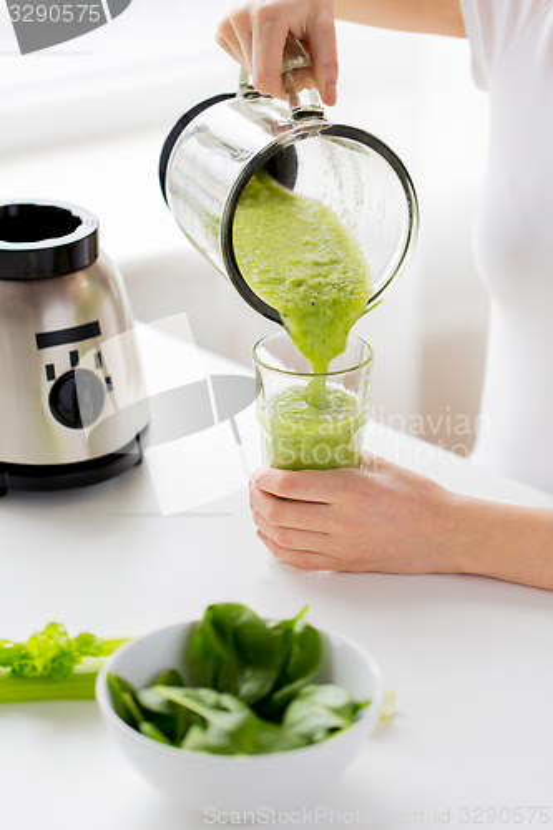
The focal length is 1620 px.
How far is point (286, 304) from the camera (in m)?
1.054
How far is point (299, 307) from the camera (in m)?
1.053
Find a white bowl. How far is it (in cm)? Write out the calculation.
Position in the image: (239, 769)
Endpoints: (107, 722), (366, 739)
Size in the image = √((366 - 107)² + (739 - 722)²) = 260 px
Physical size ≈ 13.5 cm
Distance = focal length · physical size / size in the image = 1620 · 13.5 / 260 = 84.1 cm
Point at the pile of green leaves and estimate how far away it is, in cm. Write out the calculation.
Position in the image: (241, 689)
Endpoints: (112, 699), (367, 703)
Size in the image = √((367 - 112)² + (703 - 699)²) = 255 px
Physical size ≈ 13.9 cm
Distance = focal length · physical size / size in the image = 1620 · 13.9 / 255 = 88.3 cm
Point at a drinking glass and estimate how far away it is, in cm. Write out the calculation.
Position in the image: (311, 405)
Endpoints: (284, 332), (322, 468)
Size in the image = √((322 - 284)² + (468 - 332)²) = 141 px
Physical size ≈ 9.3 cm
Distance = focal length · physical size / size in the image = 1620 · 9.3 / 141 = 106.9 cm
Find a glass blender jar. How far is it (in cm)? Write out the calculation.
Position in the image: (296, 166)
Endpoints: (166, 140), (415, 213)
Size in the image = √((415 - 166)² + (213 - 140)²) = 259 px
Physical size ≈ 17.5 cm
Distance = focal length · physical size / size in the image = 1620 · 17.5 / 259 = 109.5 cm
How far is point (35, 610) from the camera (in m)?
1.051
